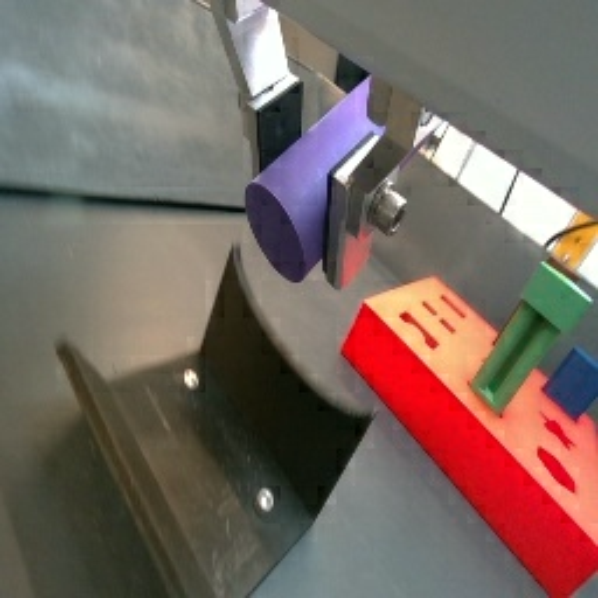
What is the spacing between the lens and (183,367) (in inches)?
9.71

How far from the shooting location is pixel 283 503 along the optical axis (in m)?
0.214

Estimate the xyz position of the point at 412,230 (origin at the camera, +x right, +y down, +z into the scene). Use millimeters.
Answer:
(197, -85, 598)

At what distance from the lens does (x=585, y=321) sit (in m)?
0.479

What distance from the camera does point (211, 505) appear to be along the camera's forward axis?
19.2 centimetres

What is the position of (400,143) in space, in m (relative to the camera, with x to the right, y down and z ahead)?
(0.031, -0.034, 0.105)

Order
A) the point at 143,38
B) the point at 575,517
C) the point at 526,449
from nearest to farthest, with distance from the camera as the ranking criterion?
1. the point at 575,517
2. the point at 526,449
3. the point at 143,38

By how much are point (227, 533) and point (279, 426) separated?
0.187ft

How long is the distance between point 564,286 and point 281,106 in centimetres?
26.4

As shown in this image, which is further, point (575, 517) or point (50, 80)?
point (50, 80)

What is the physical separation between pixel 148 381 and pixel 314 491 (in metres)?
0.113

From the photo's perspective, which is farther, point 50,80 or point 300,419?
point 50,80

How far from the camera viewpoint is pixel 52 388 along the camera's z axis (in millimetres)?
201

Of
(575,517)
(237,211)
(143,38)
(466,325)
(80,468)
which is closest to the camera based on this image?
(80,468)

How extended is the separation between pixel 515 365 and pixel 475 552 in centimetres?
12.0

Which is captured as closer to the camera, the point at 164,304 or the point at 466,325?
the point at 164,304

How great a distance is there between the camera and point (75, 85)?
33.4cm

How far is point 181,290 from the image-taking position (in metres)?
0.315

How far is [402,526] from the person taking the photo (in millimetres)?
256

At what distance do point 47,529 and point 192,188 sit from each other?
31.7 centimetres

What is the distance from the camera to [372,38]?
72 millimetres

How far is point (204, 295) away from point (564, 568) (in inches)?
12.85

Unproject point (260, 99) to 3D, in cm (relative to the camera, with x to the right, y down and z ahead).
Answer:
(-1.1, -5.2, 12.6)
